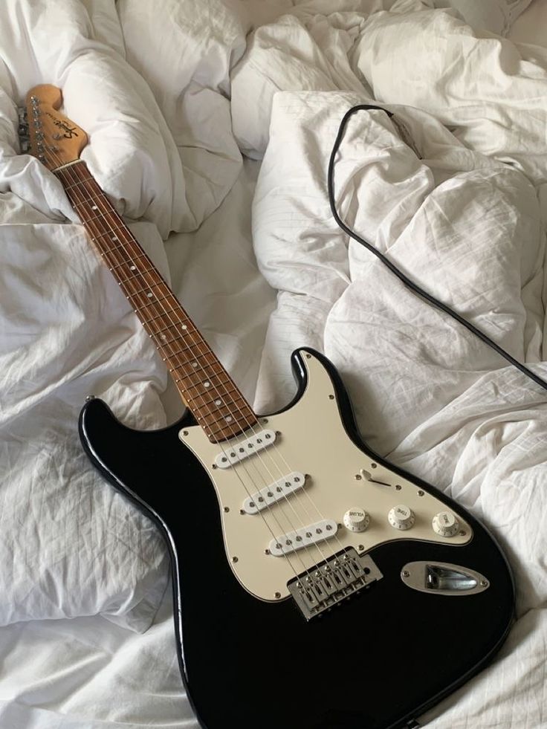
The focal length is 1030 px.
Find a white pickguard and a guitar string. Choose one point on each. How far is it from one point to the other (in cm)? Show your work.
White pickguard: pixel (319, 494), depth ≈ 122.6 cm
Guitar string: pixel (262, 462), depth ≈ 125.6 cm
Difference in the image plane ≈ 7.7 cm
Depth difference = 125.6 − 122.6 = 3.0 cm
Straight-line distance = √(difference in the image plane² + depth difference²) = √(7.7² + 3.0²) = 8.3 cm
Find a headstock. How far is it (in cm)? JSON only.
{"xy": [49, 128], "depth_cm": 153.1}
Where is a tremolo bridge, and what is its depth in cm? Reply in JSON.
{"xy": [333, 582], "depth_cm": 114.7}
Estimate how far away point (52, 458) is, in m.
1.270
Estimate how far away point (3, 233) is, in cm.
133.5
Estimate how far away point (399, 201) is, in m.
1.429
